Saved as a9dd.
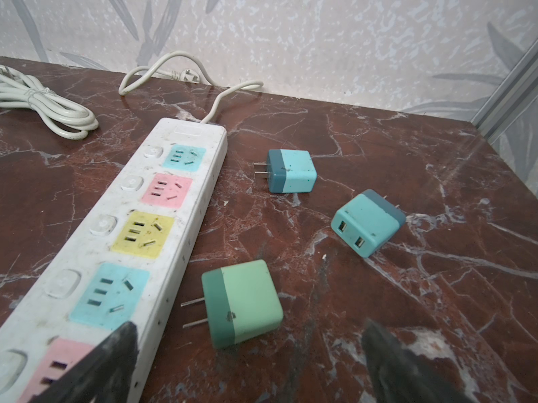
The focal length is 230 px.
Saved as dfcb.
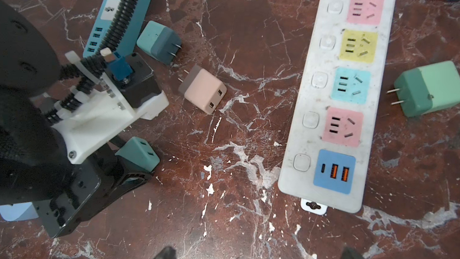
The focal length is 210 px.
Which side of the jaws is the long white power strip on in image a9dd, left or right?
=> left
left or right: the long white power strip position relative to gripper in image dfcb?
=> right
